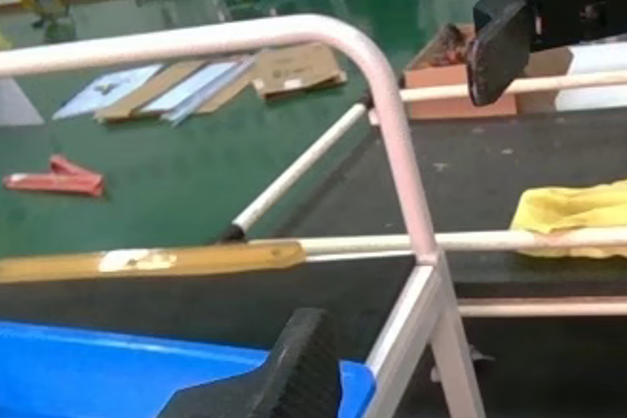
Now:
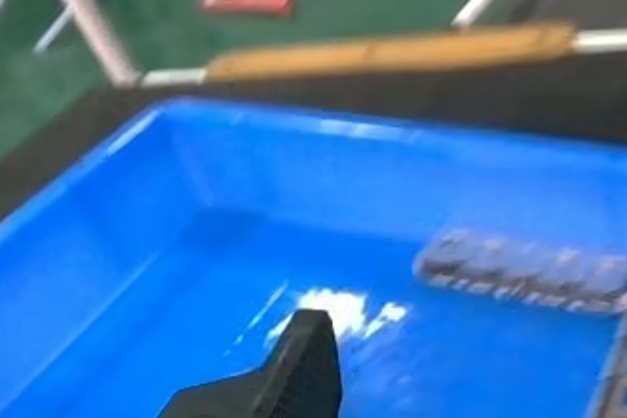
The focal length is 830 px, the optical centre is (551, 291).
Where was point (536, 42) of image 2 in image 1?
[273, 254]
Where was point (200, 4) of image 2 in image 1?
[4, 183]
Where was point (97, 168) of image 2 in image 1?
out of view
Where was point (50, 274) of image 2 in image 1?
out of view
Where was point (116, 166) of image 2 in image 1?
out of view
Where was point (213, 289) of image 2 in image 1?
out of view
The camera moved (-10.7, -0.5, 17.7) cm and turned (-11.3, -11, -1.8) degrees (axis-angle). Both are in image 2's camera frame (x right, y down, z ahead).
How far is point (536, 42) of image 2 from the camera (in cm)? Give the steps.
Same point in image 1: (273, 254)
Lens distortion: small
With the camera's turn undone = (273, 254) rotated by (11.3, 11, 1.8) degrees = (440, 85)
Shift in x = 440 - 536 = -96 px
Pixels from centre = 440 - 551 = -111 px
Depth = (focal length * move right - pixels from centre * move ahead) / shift = (830 * (-10.7) - (-111) * 17.7) / (-96) = (-8881 - (-1964.7)) / (-96) = -6916.3 / (-96) = 72.0 cm
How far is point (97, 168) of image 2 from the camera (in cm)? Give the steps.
Same point in image 1: out of view, so can't triangulate
Estimated depth ~ 46.4 cm
